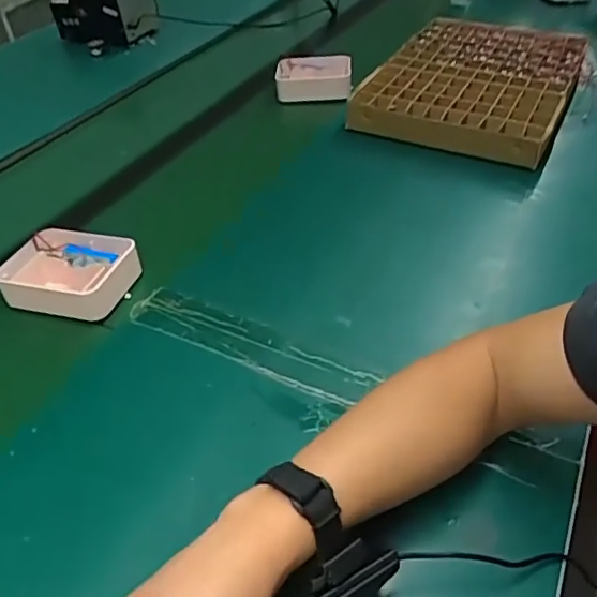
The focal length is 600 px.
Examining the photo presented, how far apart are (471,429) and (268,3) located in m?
1.35

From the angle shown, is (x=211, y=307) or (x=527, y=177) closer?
(x=211, y=307)

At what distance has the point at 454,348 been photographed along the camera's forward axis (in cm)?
45.2

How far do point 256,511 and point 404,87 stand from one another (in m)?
0.72

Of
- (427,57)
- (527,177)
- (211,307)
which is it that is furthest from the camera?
(427,57)

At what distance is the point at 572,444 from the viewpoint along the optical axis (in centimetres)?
49.0

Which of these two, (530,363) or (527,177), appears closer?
(530,363)

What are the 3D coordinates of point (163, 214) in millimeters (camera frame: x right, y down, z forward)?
(-183, -114, 816)

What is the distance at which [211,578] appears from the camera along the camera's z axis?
32.2cm

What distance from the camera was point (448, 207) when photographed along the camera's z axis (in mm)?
823

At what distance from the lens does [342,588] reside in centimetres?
36.3

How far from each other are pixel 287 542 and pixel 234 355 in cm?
24.7

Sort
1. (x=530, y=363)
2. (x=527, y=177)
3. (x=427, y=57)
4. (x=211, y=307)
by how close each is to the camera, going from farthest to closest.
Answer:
1. (x=427, y=57)
2. (x=527, y=177)
3. (x=211, y=307)
4. (x=530, y=363)

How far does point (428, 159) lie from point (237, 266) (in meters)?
0.31

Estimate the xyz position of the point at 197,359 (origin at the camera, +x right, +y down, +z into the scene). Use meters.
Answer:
(-0.095, 0.058, 0.568)

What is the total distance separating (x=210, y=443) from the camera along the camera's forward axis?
1.650 feet

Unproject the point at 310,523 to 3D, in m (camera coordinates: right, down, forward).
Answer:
(0.007, 0.137, 0.365)

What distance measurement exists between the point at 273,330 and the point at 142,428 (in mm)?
159

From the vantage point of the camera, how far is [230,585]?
32.1 centimetres

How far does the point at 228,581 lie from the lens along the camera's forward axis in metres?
0.32

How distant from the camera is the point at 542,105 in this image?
83.8 centimetres

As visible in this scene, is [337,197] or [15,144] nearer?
[337,197]

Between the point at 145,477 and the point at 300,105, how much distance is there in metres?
0.70
